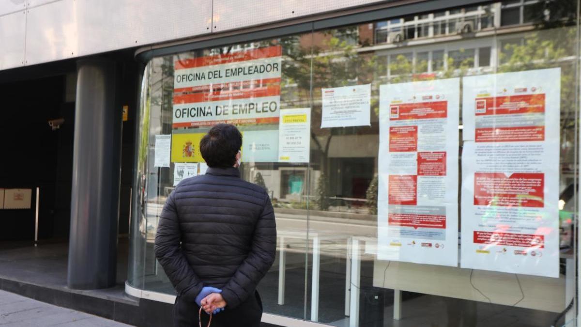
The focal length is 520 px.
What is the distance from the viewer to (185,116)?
6.19 m

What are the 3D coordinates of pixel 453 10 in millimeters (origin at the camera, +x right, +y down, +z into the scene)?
(1383, -1295, 4367)

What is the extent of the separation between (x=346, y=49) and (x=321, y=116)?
716 millimetres

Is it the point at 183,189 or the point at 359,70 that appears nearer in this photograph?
the point at 183,189

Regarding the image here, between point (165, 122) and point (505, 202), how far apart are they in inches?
159

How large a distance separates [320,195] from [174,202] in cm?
281

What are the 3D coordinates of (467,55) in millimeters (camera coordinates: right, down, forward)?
(1526, -929, 4438)

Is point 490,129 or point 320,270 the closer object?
point 490,129

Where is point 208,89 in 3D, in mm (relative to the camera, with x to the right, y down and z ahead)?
(-954, -866, 6031)

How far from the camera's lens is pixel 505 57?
13.9ft

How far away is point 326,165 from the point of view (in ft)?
17.5

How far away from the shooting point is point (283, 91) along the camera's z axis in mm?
5508

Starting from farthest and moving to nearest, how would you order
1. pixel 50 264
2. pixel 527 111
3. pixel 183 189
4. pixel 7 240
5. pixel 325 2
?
pixel 7 240 → pixel 50 264 → pixel 325 2 → pixel 527 111 → pixel 183 189

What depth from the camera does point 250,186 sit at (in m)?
2.73

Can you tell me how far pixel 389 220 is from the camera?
472 centimetres

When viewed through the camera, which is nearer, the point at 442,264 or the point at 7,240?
the point at 442,264

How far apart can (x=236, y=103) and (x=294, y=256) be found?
1.81 meters

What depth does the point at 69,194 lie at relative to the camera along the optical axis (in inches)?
494

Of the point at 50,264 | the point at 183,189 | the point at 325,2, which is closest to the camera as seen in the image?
the point at 183,189

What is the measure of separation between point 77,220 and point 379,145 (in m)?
4.19

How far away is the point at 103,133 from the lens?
268 inches

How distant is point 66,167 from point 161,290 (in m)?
7.68

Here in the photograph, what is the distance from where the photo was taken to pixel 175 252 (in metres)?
2.64
